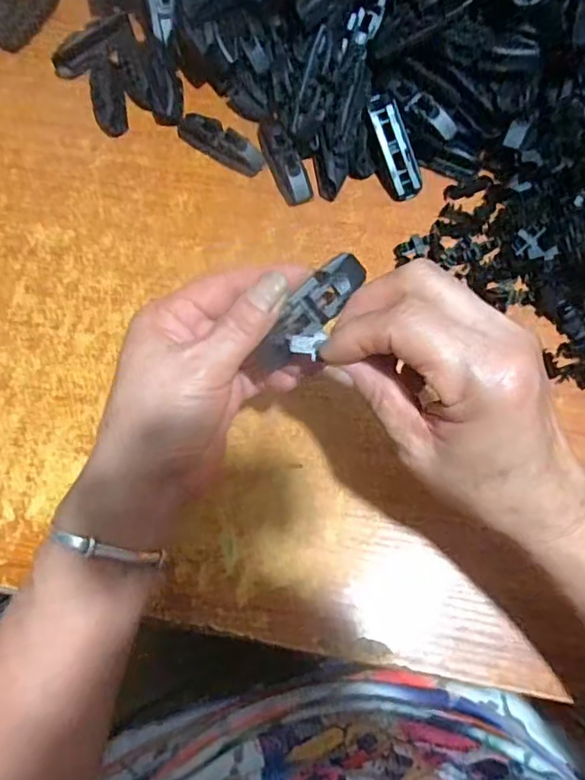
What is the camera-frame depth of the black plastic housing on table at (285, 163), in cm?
42.7
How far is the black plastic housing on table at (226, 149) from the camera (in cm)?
43.5
